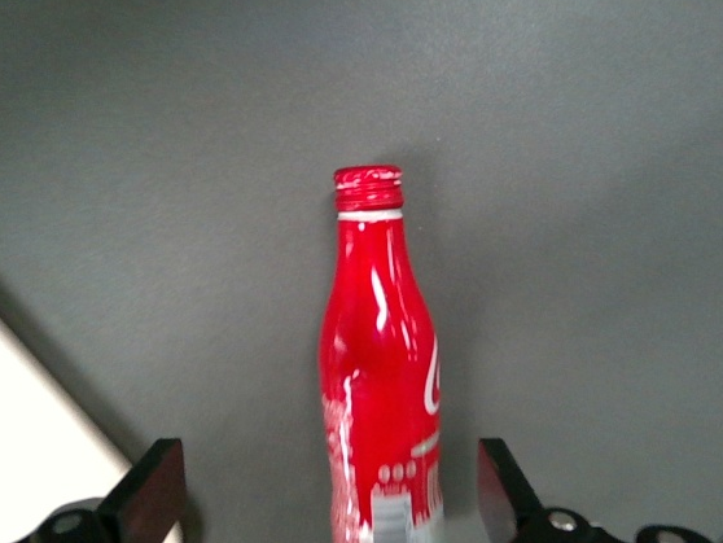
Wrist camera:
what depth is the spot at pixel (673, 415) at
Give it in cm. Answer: 24.5 cm.
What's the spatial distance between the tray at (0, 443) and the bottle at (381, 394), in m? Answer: 0.203 m.
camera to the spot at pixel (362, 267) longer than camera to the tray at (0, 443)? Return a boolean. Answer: False
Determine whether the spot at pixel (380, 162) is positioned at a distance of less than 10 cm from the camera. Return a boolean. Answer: False
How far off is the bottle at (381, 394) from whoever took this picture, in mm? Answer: 193 mm.
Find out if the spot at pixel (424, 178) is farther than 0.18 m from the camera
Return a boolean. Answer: True
